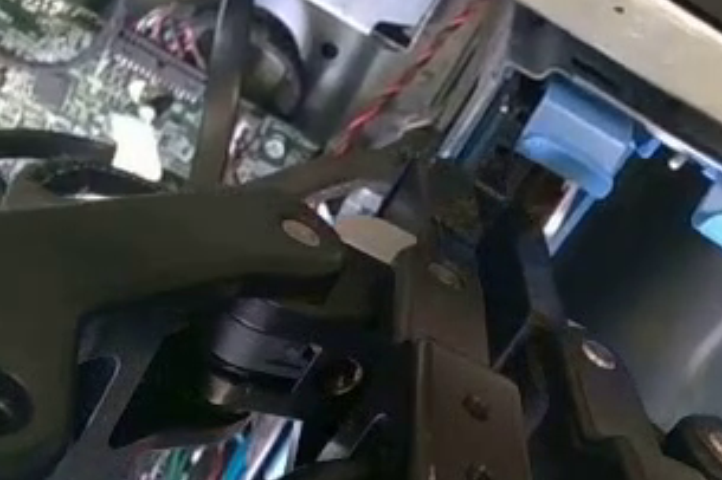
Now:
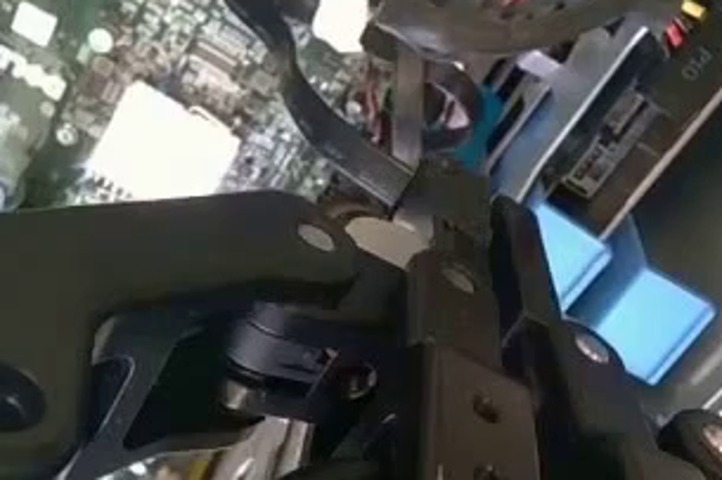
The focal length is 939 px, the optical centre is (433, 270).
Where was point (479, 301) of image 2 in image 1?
on the gripper
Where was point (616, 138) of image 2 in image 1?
hidden
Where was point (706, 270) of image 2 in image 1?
hidden
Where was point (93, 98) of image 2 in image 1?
out of view
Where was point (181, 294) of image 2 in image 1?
on the gripper
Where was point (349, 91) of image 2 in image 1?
hidden
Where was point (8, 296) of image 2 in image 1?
on the gripper
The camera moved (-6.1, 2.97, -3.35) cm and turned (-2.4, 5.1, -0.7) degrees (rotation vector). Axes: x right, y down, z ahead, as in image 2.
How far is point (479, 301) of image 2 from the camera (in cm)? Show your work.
Same point in image 1: it moves with the camera, so can't triangulate
Depth ≈ 11.8 cm
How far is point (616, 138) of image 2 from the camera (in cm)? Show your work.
Same point in image 1: hidden, so can't triangulate
Depth ≈ 20.6 cm
